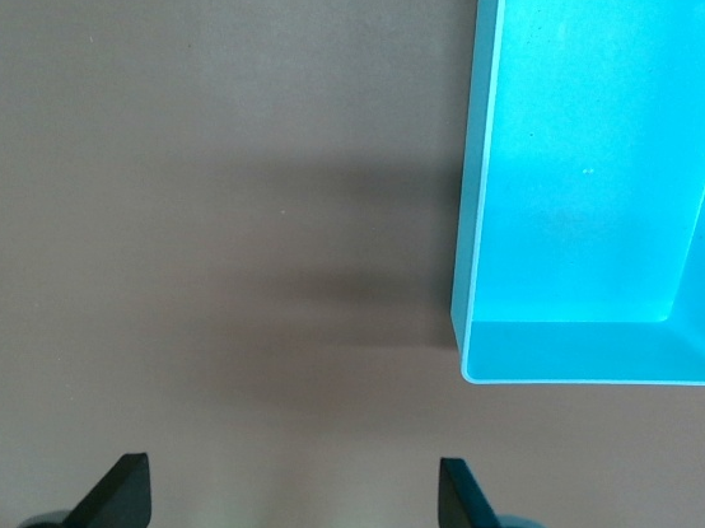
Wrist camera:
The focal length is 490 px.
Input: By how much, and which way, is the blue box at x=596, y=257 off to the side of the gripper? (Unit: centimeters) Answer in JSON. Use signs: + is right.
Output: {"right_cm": 27.2}
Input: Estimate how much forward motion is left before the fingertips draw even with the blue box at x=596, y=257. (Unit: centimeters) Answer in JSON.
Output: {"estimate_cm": 31.9}
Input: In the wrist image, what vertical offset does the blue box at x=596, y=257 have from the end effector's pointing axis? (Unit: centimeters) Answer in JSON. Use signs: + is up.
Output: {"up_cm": 5.5}
